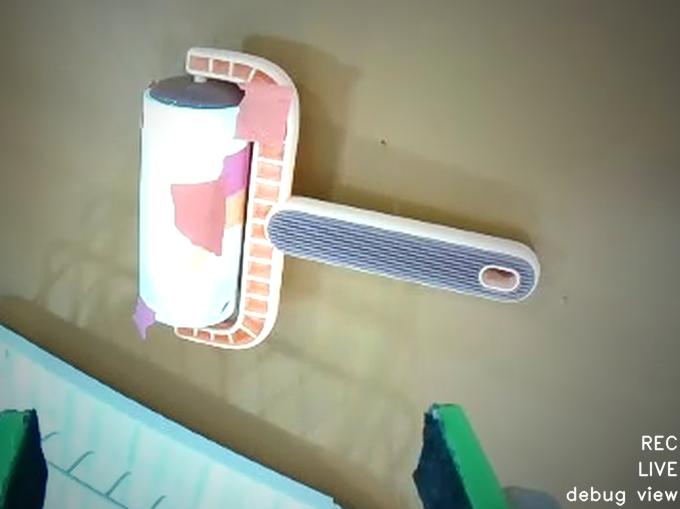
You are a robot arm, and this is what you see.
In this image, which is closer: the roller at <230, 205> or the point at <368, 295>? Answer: The roller at <230, 205>.
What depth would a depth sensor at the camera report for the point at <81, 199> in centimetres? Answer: 35.9 centimeters.
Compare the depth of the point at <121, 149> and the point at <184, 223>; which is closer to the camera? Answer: The point at <184, 223>.
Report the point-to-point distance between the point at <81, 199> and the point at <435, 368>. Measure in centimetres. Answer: 20.6 centimeters.
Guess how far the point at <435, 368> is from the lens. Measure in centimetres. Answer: 33.0 centimeters.
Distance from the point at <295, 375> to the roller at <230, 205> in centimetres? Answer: 12.0 centimeters.
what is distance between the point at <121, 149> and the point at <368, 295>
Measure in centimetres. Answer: 14.3 centimeters.
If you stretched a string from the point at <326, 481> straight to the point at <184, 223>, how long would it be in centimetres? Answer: 19.3 centimeters.
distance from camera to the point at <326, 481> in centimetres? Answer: 39.0 centimeters.
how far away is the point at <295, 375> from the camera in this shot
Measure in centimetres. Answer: 36.2 centimeters.
